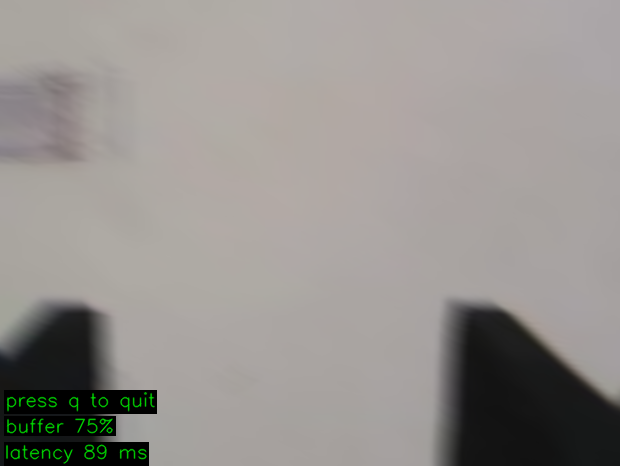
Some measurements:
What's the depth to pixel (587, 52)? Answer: 39.6 cm.
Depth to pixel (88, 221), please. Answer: 33.5 cm.
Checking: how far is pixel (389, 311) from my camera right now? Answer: 32.7 cm.
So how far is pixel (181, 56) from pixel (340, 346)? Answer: 12.4 cm.
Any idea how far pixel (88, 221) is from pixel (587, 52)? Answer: 19.1 cm.
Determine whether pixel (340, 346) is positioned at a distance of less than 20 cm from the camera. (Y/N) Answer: N.
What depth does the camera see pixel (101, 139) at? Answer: 35.3 cm.
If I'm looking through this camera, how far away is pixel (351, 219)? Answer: 34.4 cm.
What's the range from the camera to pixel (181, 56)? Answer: 37.7 cm.
